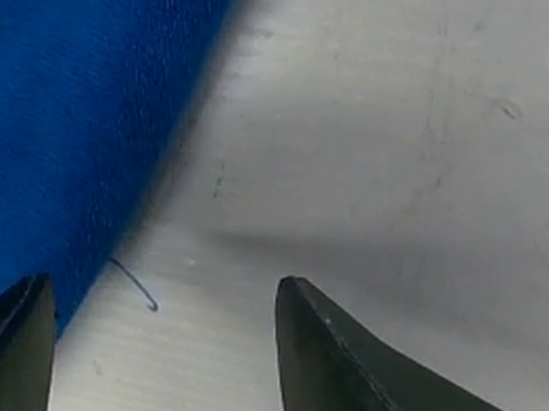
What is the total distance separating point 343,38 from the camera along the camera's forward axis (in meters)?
0.14

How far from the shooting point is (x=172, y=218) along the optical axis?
6.49 inches

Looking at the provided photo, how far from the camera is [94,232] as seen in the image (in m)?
0.17

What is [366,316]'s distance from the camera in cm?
16.1

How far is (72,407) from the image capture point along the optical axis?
0.649ft

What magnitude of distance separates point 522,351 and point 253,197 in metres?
0.06

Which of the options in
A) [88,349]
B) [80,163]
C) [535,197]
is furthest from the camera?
[88,349]

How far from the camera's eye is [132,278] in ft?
0.57

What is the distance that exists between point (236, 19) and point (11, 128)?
0.06 meters

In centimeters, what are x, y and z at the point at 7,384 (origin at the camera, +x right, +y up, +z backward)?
(-3.5, -2.4, -10.5)

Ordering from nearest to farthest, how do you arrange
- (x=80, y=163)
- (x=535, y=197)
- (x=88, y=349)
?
(x=535, y=197)
(x=80, y=163)
(x=88, y=349)

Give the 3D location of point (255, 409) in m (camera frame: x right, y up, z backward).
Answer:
(-0.004, -0.044, -0.180)

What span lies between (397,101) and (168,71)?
1.64 inches

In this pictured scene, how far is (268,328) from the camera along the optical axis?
0.17 metres

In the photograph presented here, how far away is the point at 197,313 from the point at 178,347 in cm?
1.1

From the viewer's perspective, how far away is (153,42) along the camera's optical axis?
149mm

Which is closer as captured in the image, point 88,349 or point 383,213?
point 383,213

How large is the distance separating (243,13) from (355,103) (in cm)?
2.5

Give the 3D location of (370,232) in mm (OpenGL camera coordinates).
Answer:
(17, -5, -153)

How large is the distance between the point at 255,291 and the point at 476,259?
0.04m

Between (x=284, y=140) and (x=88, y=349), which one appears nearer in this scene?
(x=284, y=140)

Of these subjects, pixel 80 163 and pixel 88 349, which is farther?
pixel 88 349

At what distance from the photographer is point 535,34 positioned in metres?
0.13
